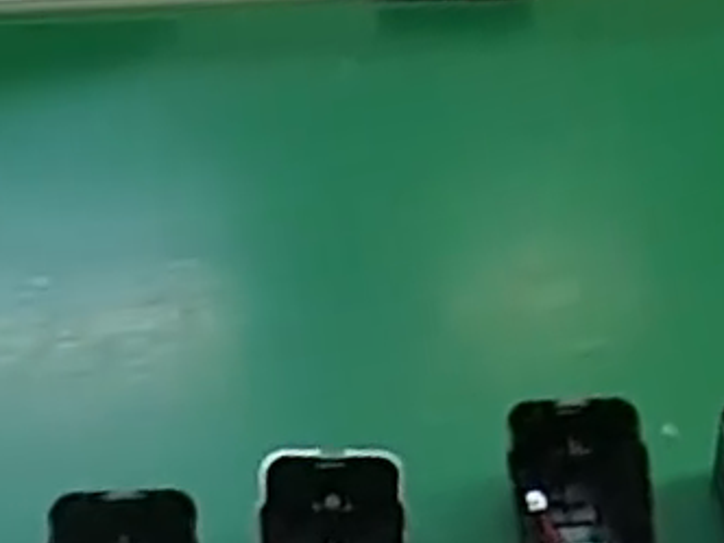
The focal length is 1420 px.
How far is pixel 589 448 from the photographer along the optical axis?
45.7cm

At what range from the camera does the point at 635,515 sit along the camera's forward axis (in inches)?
17.59

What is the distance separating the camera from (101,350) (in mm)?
530

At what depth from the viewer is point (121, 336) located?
529 mm
